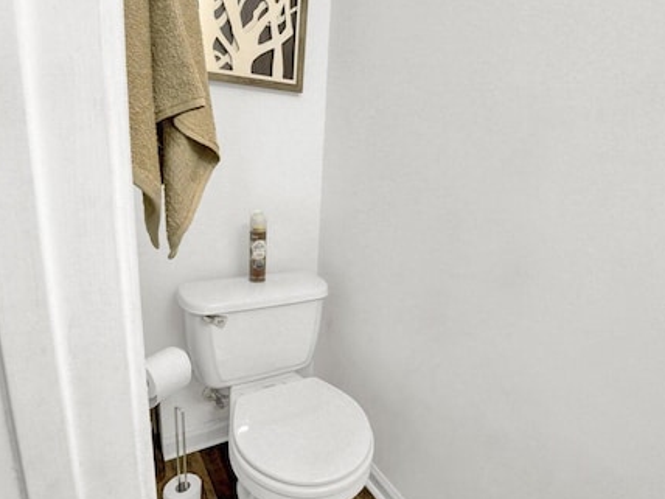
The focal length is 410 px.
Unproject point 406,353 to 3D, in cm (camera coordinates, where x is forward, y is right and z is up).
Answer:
(117, 22, -30)

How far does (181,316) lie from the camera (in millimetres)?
1390

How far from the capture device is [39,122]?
22 centimetres

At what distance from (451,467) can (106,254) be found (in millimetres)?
1080

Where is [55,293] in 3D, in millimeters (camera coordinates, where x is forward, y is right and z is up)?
(247, -162, -25)

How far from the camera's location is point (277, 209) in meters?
1.45

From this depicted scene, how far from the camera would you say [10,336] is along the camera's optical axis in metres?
0.24

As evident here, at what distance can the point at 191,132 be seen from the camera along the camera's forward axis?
1.81 feet

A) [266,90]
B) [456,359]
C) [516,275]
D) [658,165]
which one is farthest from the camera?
[266,90]

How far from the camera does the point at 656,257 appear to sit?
0.64 meters

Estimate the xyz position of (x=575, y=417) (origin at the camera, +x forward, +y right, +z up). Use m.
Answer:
(0.78, 0.48, -0.33)

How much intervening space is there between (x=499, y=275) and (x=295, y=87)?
0.90 metres

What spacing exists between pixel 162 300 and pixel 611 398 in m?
1.23

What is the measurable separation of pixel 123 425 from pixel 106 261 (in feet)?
0.38

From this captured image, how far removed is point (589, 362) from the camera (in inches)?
29.3

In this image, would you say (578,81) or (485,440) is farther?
(485,440)

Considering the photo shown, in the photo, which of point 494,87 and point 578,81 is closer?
point 578,81

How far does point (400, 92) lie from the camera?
1101mm

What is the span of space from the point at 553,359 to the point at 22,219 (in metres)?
0.87

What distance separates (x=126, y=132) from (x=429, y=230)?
0.88m

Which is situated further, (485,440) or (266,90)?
(266,90)

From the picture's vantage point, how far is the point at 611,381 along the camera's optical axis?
0.72 meters

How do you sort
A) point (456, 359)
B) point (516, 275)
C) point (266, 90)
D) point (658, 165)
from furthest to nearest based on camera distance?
point (266, 90) → point (456, 359) → point (516, 275) → point (658, 165)
